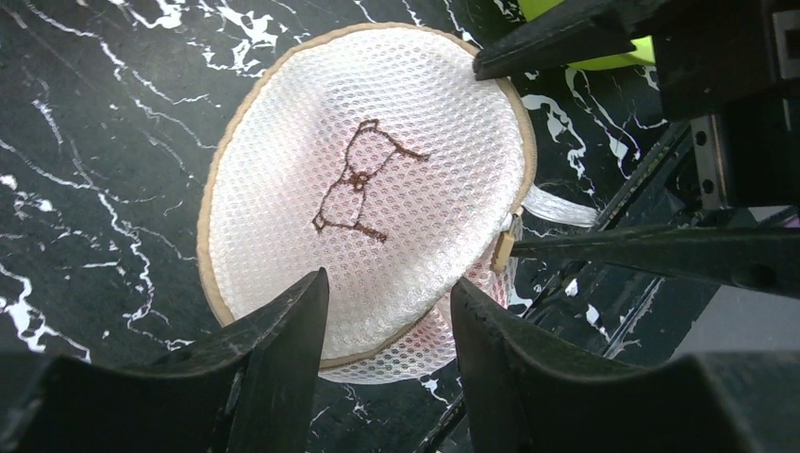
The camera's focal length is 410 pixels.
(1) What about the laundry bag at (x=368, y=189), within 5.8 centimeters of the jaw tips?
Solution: Yes
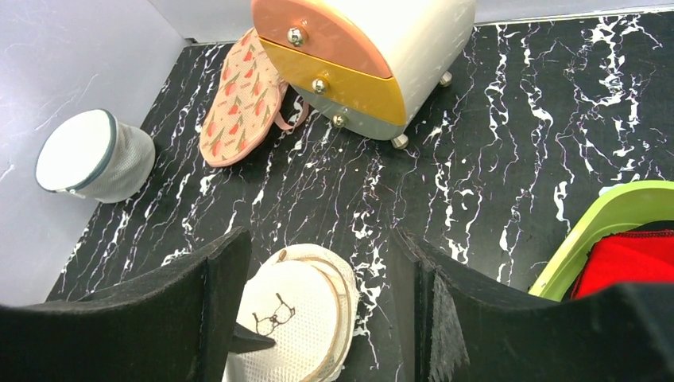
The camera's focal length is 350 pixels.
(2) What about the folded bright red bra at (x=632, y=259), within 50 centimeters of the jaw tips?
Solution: Yes
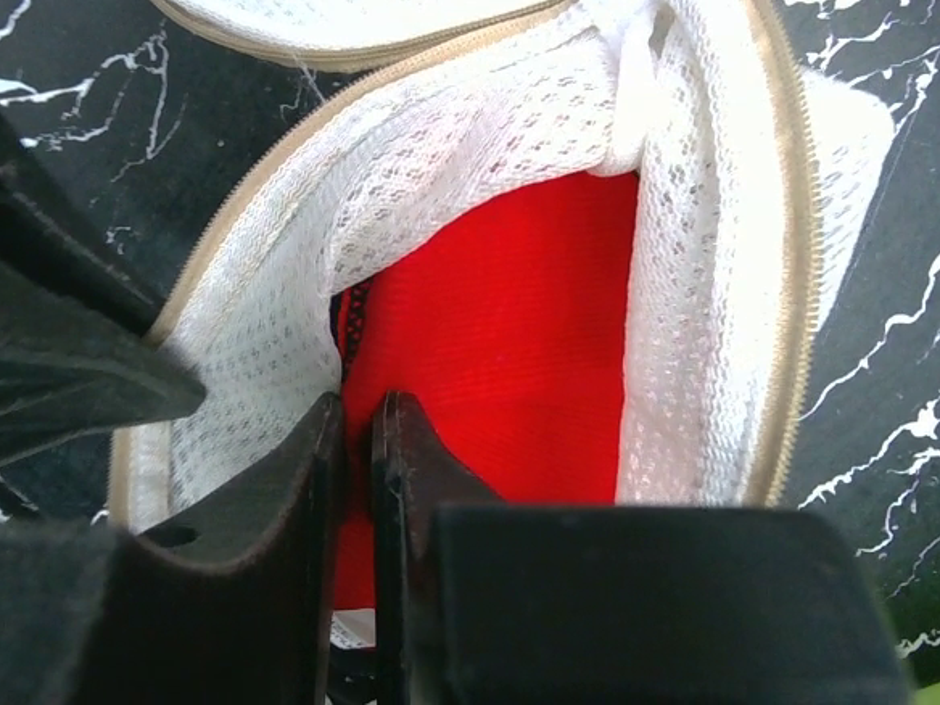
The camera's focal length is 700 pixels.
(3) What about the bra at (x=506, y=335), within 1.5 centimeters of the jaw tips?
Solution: No
